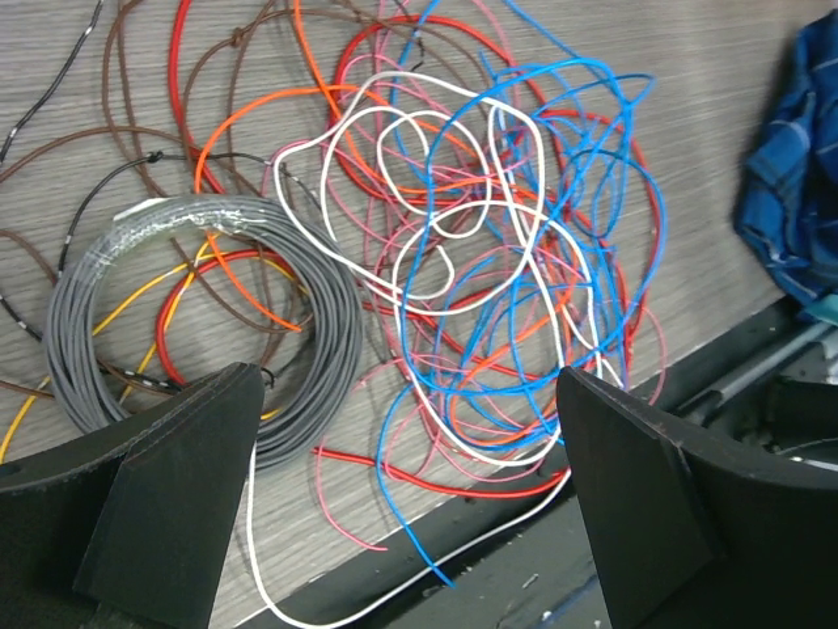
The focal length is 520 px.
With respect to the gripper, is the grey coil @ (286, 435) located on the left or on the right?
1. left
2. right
1. left
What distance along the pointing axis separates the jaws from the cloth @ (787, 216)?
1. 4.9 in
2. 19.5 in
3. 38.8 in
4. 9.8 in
4. 9.8 in
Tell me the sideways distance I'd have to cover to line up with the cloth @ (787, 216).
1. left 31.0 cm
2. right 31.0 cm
2. right 31.0 cm
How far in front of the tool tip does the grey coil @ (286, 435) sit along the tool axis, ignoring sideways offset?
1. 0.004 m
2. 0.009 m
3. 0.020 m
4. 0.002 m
3. 0.020 m
